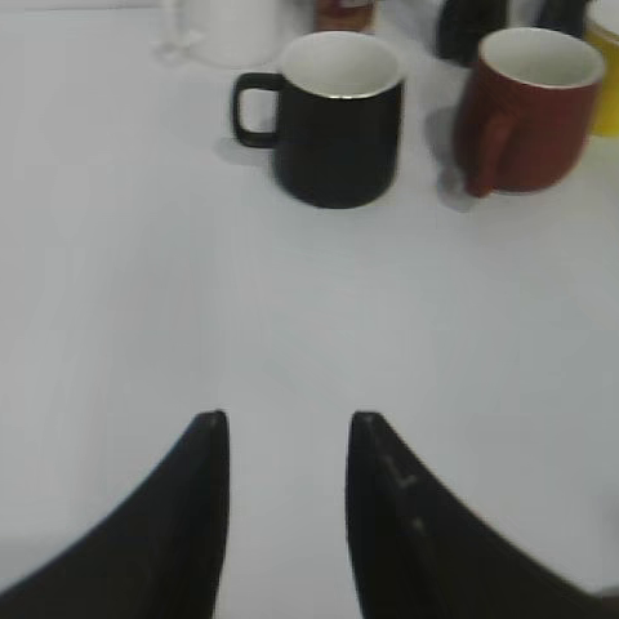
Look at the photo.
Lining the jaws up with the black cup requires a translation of 3.4 centimeters to the right and 3.1 centimeters up.
